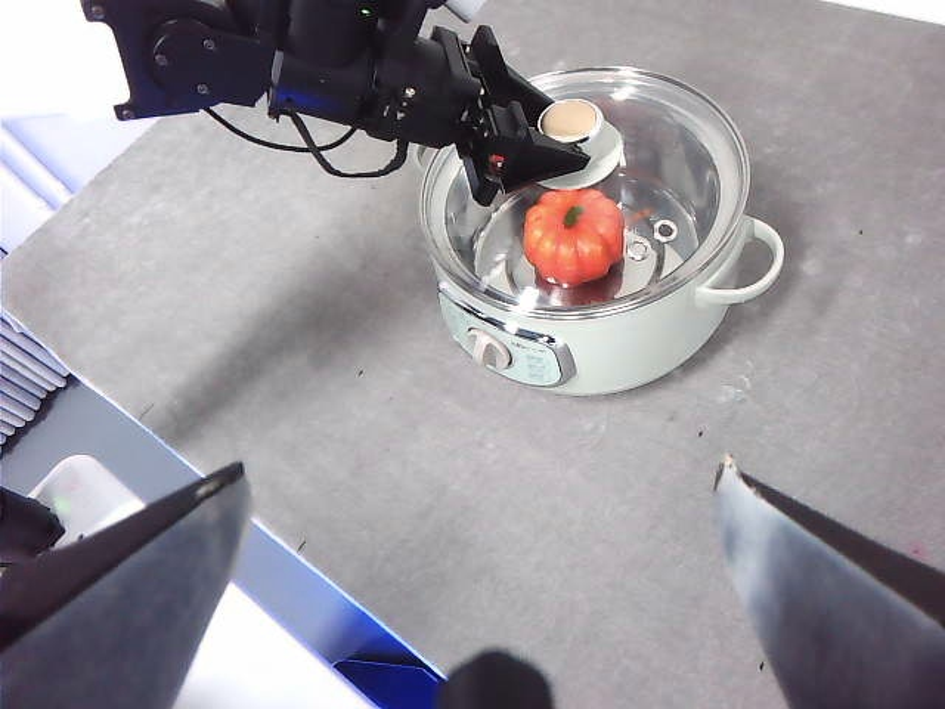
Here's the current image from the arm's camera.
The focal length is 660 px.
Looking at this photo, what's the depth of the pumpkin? 501 mm.
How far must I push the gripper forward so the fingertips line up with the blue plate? I can't see the blue plate here.
